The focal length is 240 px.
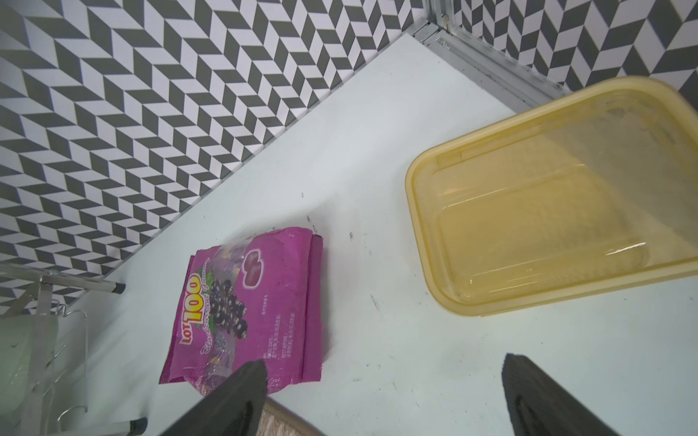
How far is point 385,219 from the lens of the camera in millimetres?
266

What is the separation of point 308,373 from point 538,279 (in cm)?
20.1

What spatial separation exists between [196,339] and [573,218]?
0.358 m

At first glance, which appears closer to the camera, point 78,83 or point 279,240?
point 279,240

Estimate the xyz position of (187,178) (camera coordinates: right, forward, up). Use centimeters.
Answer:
(-29.3, 41.1, 7.4)

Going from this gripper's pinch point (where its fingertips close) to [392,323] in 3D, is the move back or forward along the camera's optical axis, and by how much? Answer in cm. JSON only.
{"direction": "forward", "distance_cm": 12.9}

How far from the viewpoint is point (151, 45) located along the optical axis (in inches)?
11.42

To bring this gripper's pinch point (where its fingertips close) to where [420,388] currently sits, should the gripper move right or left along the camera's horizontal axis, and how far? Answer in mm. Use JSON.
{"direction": "right", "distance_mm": 43}

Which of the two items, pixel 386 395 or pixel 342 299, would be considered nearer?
pixel 386 395

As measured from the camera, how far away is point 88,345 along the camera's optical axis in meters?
0.369

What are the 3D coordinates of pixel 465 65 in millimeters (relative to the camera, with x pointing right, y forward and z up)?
(142, 332, 202)

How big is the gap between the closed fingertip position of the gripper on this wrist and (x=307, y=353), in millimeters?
138

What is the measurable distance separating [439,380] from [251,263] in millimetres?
189

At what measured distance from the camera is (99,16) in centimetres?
25.9

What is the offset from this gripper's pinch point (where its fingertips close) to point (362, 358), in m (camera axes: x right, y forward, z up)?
(-0.003, 0.126, -0.061)

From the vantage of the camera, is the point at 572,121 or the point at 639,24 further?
the point at 639,24

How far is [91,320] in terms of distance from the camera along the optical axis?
1.292 ft

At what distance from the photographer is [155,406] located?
11.07 inches

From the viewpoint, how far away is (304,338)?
21.5 cm

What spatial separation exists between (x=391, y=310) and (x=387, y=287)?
1.9cm

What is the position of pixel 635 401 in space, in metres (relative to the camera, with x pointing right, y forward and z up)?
(0.175, 0.154, -0.105)

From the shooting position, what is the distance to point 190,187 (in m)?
0.424

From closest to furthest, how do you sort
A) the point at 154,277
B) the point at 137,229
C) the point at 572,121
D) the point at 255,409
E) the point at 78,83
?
the point at 255,409 < the point at 572,121 < the point at 78,83 < the point at 154,277 < the point at 137,229

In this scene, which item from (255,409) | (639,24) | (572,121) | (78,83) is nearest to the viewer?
(255,409)

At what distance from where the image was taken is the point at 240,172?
0.409 meters

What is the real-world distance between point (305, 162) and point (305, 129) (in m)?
0.061

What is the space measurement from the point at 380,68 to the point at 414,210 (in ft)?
0.968
